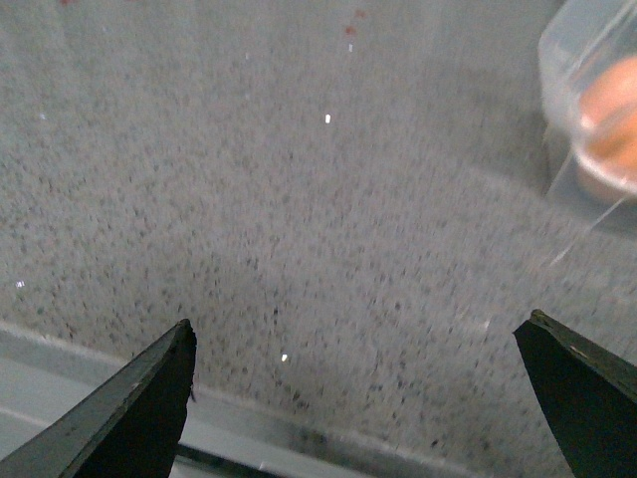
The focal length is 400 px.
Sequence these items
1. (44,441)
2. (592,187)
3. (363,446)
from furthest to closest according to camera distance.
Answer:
(592,187) > (363,446) > (44,441)

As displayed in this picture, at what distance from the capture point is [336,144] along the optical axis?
0.804ft

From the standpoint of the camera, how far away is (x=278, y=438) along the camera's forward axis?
0.444ft

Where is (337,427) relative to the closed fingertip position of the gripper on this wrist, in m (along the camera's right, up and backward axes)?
(-0.002, -0.043, -0.037)

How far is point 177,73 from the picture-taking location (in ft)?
0.95

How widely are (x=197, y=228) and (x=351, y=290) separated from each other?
0.08 meters

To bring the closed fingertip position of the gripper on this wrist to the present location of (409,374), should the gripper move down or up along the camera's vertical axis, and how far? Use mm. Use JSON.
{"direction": "down", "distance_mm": 28}

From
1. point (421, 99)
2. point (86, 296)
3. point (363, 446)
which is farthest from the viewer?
point (421, 99)

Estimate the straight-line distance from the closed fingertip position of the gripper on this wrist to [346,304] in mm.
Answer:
69

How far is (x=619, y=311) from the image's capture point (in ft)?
0.59

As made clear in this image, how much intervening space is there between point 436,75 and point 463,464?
0.29m

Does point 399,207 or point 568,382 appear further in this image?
point 399,207

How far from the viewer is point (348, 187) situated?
0.22m

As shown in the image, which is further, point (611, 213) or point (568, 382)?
point (611, 213)

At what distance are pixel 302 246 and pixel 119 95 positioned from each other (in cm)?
17.7

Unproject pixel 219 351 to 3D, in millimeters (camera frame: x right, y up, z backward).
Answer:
(-38, -41, -153)

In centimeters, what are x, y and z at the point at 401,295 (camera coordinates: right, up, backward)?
(3.7, -2.2, -17.5)

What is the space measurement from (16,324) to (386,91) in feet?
0.87

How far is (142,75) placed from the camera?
283 millimetres

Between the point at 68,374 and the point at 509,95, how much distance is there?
0.34m

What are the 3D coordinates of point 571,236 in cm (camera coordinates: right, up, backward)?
(13.5, 0.4, -20.9)

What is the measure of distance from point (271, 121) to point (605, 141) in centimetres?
18.6

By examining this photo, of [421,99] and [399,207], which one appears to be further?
[421,99]

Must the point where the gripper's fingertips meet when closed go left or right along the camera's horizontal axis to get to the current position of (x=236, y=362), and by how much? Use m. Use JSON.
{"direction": "left", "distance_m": 0.040}

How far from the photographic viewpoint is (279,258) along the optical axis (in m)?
0.18

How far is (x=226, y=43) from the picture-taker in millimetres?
328

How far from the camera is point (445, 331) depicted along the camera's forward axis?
165mm
